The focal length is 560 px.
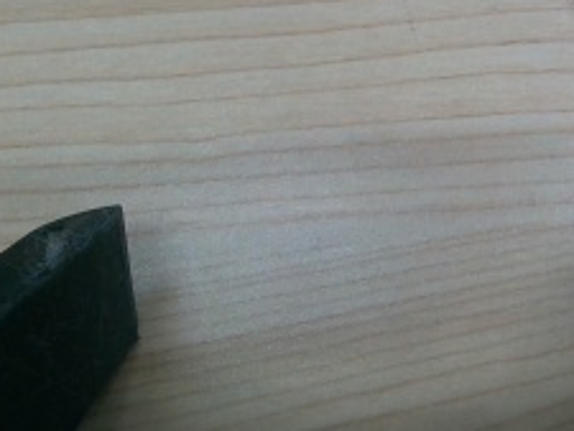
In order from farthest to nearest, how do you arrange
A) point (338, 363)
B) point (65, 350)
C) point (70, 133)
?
point (70, 133) > point (338, 363) > point (65, 350)

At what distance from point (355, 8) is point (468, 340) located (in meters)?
0.079

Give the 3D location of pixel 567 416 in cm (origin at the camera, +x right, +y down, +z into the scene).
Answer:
(4.6, 3.3, 8.6)

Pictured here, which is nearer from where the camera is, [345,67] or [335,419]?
[335,419]

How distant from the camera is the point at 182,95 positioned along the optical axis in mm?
121

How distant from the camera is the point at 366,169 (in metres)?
0.109

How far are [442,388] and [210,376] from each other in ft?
0.129

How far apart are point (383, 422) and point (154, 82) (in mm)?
84

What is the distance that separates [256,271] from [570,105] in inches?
2.90

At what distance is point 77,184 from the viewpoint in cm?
11.5

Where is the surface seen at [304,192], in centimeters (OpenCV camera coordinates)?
(0.4, -0.5, 10.9)

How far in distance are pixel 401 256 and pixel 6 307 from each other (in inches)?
2.51

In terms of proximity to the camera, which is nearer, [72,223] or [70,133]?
[72,223]

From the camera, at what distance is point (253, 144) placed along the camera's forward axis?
0.115 meters

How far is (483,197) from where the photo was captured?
10.4 centimetres

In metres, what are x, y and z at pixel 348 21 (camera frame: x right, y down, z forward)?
(0.014, -0.044, 0.126)

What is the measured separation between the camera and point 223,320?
0.329ft

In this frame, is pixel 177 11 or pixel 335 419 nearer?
pixel 335 419

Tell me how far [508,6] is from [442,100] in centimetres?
3.2

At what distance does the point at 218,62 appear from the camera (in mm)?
124

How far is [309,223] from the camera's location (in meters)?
0.106

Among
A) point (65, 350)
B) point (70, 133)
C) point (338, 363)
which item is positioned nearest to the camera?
point (65, 350)

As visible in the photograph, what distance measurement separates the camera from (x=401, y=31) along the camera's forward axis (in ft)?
0.403
